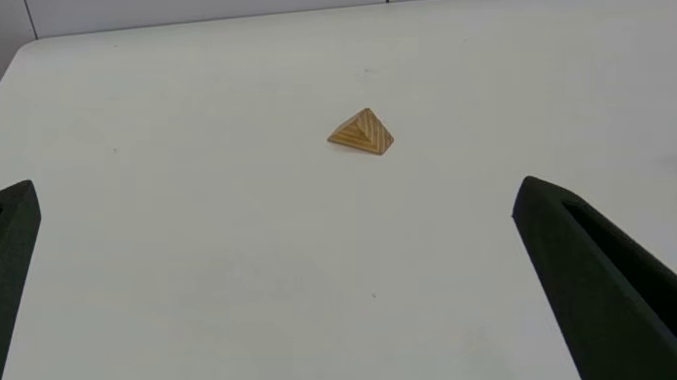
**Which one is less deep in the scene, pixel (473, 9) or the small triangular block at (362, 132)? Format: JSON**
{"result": "small triangular block at (362, 132)"}

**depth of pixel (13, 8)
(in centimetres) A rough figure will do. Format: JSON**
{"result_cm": 66}

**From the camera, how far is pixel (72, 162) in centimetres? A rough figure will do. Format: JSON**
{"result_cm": 49}

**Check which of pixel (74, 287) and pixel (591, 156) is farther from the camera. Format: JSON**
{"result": "pixel (591, 156)"}

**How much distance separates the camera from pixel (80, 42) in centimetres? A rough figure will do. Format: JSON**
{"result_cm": 67}

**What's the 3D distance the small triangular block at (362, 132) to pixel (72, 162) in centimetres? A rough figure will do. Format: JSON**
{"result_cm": 24}

